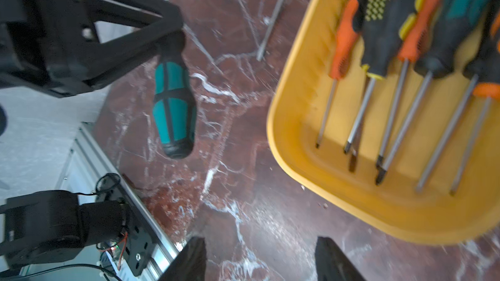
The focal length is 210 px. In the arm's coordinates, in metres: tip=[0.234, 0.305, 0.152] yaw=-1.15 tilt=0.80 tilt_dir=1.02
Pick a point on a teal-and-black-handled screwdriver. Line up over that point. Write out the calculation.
Teal-and-black-handled screwdriver: at (174, 105)
Going straight down, the gripper lands at: (331, 199)
Gap right in the image ≈ -0.063 m
Gap up in the image ≈ 0.068 m
Image right, in the arm's axes = (cos(yaw), sin(yaw)) = (cos(-1.15), sin(-1.15)) = (0.408, -0.913)
Image up, in the arm's axes = (-sin(yaw), cos(yaw)) = (0.913, 0.408)
Move = gap right · image right + gap up · image up = -0.063 · (0.408, -0.913) + 0.068 · (0.913, 0.408) = (0.036, 0.085) m
New position = tip + move = (0.234, 0.305) + (0.036, 0.085) = (0.270, 0.390) m
Length of the move = √(0.036² + 0.085²) = 0.092 m
Lined up before moving (within 0.02 m)? 0.092 ≥ 0.02, so no
